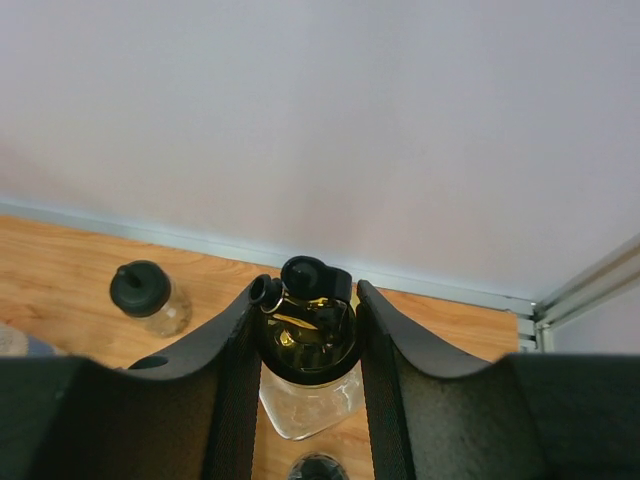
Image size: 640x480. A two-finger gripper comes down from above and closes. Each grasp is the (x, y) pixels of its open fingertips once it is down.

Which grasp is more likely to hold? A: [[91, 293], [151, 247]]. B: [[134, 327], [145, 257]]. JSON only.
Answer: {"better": "B", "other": "slips"}

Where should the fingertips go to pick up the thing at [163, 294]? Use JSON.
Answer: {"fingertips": [[112, 317], [171, 266]]}

